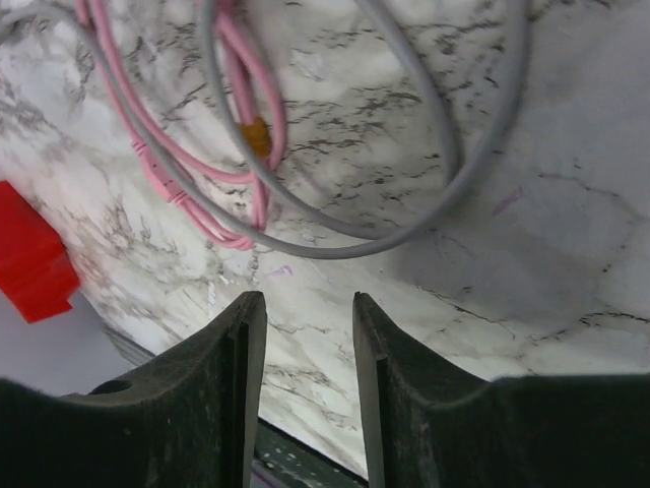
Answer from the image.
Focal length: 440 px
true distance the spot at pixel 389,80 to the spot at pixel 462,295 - 6.9 cm.
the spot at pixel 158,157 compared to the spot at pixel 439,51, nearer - The spot at pixel 439,51.
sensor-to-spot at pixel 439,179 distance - 11.8 cm.
